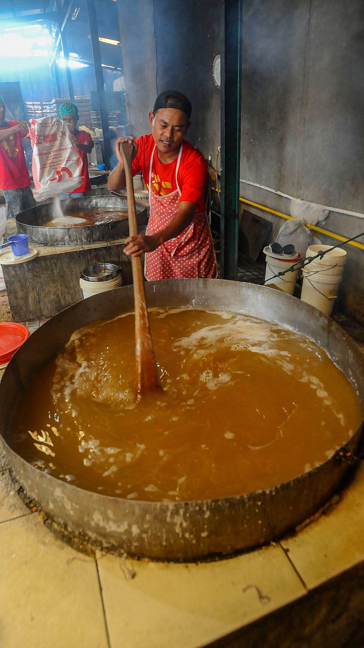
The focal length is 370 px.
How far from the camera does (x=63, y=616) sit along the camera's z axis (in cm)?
120

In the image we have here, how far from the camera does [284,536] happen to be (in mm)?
1400

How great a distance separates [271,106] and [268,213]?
1.48 m

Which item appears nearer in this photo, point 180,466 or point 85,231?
point 180,466

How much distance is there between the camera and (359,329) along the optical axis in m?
4.08

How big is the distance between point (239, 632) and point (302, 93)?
5339 millimetres

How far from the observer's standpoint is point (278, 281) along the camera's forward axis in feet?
15.0

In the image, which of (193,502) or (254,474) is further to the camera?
(254,474)

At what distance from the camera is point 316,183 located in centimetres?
466

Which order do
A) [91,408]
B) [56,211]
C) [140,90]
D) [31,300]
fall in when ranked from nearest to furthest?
[91,408]
[31,300]
[56,211]
[140,90]

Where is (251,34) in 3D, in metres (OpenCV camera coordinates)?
(1.02, -4.24, 5.50)

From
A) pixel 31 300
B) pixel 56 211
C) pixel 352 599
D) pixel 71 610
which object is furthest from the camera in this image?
pixel 56 211

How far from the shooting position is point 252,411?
6.16 ft

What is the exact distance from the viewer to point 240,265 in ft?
19.8

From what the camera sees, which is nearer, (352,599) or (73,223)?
(352,599)

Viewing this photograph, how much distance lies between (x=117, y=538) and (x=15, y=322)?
372 cm

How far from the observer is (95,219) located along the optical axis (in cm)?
533

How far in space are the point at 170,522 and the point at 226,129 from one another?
10.7ft

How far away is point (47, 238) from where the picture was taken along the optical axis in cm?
443

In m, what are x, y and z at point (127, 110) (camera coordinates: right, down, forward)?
(-1.75, -6.89, 12.09)

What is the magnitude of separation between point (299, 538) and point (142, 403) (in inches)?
37.3

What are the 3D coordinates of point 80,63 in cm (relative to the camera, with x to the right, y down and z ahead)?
(-653, -1680, 2414)

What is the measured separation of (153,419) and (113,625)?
2.75 ft
